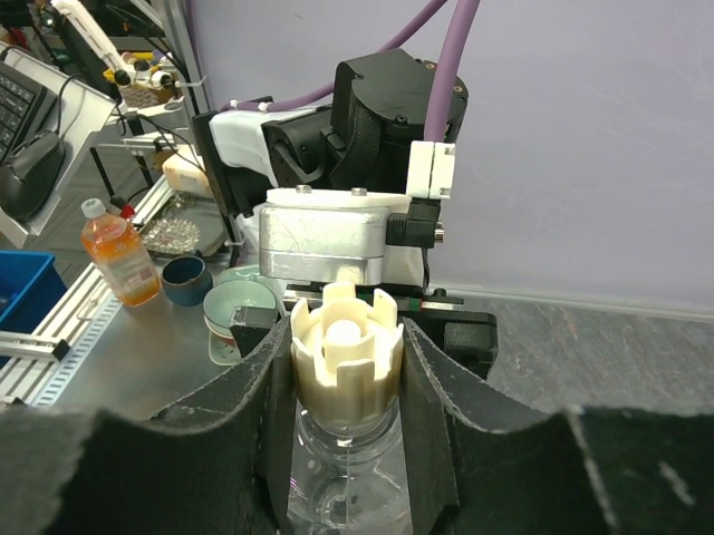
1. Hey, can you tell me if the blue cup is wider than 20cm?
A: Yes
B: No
B: No
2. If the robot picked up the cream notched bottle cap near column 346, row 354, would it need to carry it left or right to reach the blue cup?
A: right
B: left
B: left
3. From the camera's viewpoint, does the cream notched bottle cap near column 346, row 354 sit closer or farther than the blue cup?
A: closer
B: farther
A: closer
